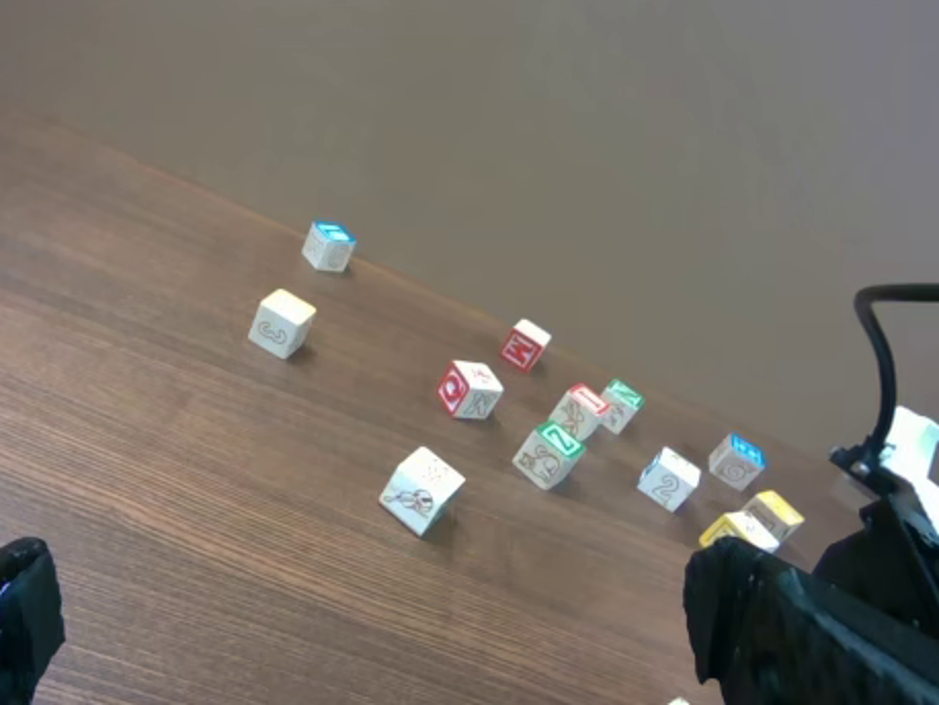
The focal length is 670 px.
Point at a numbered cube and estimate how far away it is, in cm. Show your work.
Position in the image: (421, 488)
Endpoints: (398, 517), (443, 461)
Size in pixels = sqrt((443 - 398)^2 + (517 - 461)^2) = 72 px
Actual size: about 3.8 cm
Distance from the camera = focal length * actual size / size in pixels = 670 * 3.8 / 72 = 35.4 cm
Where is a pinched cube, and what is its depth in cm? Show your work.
Position in the image: (468, 388)
Endpoints: (455, 416), (484, 364)
Size in pixels = sqrt((484 - 455)^2 + (416 - 364)^2) = 60 px
Actual size: about 4.2 cm
Distance from the camera = focal length * actual size / size in pixels = 670 * 4.2 / 60 = 46.9 cm
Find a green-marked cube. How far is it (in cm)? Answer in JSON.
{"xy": [622, 396], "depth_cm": 54.1}
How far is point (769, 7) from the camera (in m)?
0.49
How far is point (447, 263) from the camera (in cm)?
61.8
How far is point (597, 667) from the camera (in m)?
0.33
